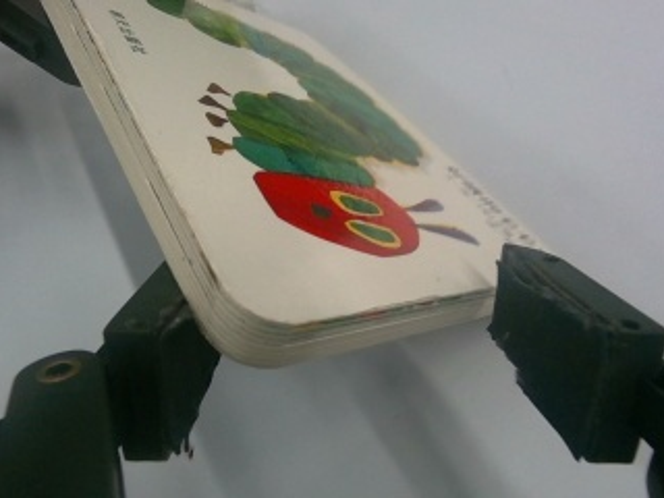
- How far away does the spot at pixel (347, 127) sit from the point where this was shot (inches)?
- 6.6 inches
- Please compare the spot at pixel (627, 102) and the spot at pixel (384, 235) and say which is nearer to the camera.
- the spot at pixel (384, 235)
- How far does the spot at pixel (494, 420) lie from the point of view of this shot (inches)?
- 5.3 inches
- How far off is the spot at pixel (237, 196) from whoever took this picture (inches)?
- 3.5 inches
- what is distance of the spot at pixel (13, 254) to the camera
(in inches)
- 7.6 inches
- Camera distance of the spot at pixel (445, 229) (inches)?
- 5.1 inches
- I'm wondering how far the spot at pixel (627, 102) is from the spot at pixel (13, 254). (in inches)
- 11.0 inches
